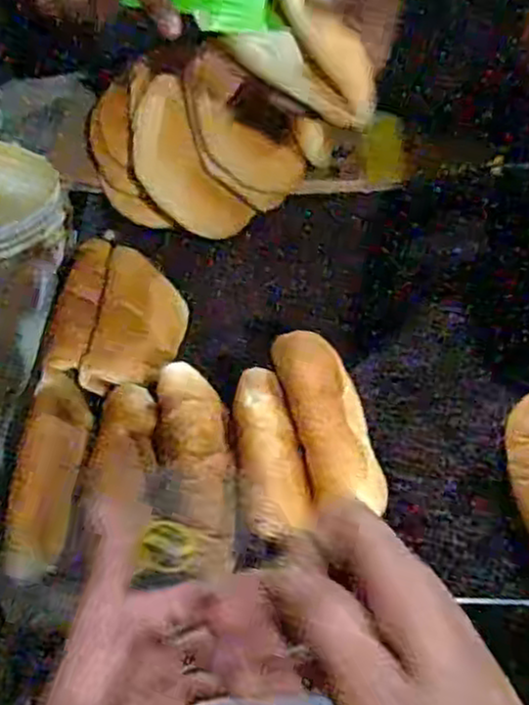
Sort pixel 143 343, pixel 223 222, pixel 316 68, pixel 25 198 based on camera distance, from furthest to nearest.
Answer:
1. pixel 25 198
2. pixel 223 222
3. pixel 143 343
4. pixel 316 68

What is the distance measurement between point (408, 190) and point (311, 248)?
0.340 ft

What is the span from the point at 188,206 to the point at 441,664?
1.649 feet

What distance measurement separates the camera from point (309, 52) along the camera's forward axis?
1.628 feet

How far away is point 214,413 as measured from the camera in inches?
21.28

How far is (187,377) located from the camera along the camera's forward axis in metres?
0.535

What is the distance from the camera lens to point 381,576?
0.268 meters

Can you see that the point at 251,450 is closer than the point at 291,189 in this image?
Yes

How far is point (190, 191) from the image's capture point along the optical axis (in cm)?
66.8

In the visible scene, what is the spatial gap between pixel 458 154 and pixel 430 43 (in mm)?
99

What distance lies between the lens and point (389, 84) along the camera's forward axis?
0.683 meters

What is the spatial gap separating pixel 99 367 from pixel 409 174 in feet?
1.096

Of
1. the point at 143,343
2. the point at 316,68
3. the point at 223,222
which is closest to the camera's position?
the point at 316,68

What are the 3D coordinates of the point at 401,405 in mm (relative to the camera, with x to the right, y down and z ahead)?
(124, 48, 707)

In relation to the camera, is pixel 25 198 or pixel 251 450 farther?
pixel 25 198

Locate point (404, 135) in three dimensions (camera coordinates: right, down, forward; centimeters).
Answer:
(12.6, -19.8, 69.6)

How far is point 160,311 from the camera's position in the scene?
64.4cm

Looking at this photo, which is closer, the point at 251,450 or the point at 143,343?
the point at 251,450

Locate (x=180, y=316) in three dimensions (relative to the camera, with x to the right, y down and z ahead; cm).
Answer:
(-7.3, -3.2, 65.5)

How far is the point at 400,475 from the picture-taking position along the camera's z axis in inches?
26.98

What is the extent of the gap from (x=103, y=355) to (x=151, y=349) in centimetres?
4.4

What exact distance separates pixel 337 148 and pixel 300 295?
0.141m

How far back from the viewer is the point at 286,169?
69.7cm
